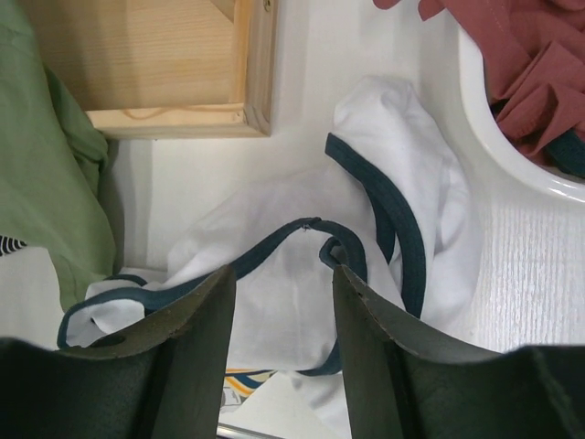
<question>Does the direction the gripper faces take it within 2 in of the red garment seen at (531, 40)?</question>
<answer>no</answer>
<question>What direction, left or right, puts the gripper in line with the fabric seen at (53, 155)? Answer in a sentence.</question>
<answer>To grasp the fabric seen at (53, 155), the jaws have to slide left.</answer>
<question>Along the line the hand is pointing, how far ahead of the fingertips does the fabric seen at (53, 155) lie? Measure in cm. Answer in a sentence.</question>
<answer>In the gripper's forward direction, the gap from the tips to the fabric seen at (53, 155) measures 17.5 cm.</answer>
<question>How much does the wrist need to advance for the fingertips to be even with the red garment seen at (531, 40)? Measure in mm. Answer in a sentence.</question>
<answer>Ignoring sideways offset, the red garment seen at (531, 40) is ahead of the fingertips along the gripper's pointing direction by 129 mm.</answer>
